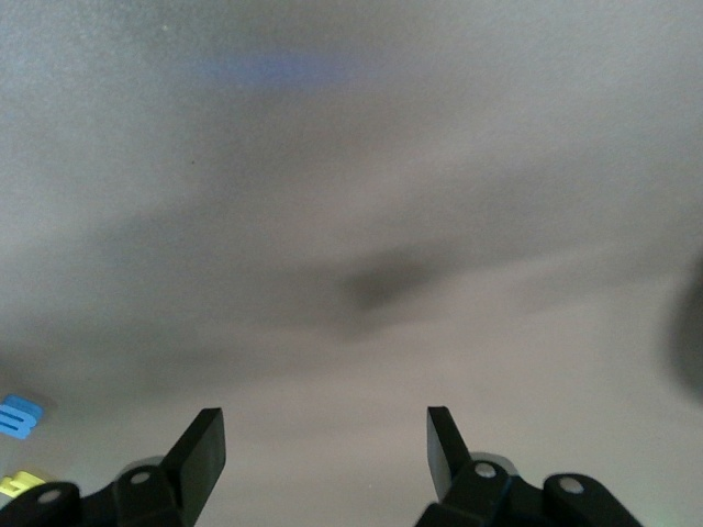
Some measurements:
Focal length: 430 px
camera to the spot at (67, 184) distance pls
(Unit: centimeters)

17.4

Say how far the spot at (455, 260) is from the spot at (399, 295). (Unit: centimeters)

3.2

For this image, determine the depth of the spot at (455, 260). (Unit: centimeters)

18.6

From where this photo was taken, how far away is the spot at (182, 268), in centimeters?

19.7

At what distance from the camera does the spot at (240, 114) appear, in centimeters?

15.2

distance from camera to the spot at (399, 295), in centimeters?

20.0

